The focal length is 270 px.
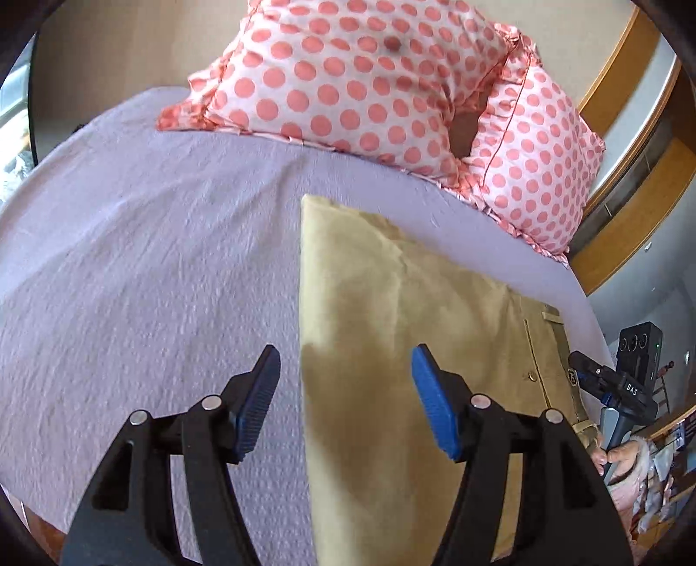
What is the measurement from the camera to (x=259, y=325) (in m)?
0.149

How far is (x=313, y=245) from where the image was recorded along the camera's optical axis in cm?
18.2

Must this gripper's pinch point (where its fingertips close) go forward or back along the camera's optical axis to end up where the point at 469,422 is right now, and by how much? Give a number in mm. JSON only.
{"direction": "back", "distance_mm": 61}

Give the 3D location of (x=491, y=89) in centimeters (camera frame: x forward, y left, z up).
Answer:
(37.6, -29.3, 39.6)

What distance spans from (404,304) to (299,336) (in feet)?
0.232

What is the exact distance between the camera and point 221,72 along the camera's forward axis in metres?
0.240

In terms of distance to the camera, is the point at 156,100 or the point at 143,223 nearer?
the point at 143,223

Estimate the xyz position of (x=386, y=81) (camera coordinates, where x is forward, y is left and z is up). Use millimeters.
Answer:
(286, -53, 279)

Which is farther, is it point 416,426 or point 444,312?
point 444,312

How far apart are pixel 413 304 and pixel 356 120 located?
0.848 feet

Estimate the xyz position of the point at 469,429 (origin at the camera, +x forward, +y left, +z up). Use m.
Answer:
(0.067, -0.037, -0.044)

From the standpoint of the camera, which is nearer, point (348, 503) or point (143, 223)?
point (348, 503)

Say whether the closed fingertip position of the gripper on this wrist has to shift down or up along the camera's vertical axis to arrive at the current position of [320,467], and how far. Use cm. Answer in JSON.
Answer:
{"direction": "down", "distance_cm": 5.4}

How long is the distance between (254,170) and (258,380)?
0.703ft

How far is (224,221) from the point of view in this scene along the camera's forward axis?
0.597 ft

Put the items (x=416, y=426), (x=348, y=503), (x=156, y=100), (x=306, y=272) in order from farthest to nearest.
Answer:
(x=156, y=100)
(x=306, y=272)
(x=416, y=426)
(x=348, y=503)

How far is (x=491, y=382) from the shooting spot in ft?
0.564

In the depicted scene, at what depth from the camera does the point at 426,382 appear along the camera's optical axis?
9.8 cm

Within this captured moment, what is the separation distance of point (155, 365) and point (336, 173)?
268mm

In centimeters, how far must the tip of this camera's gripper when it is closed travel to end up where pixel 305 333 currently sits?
3.1

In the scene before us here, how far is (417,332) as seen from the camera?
0.165m

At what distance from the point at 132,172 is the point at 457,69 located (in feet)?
1.589

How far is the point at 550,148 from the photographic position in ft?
1.172

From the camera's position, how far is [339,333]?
14.7cm

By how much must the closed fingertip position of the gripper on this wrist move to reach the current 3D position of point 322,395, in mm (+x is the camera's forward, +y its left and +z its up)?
(-4, 13, -21)

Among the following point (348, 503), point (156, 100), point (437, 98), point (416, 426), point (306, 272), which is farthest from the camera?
point (437, 98)

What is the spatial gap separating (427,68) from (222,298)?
43.0 centimetres
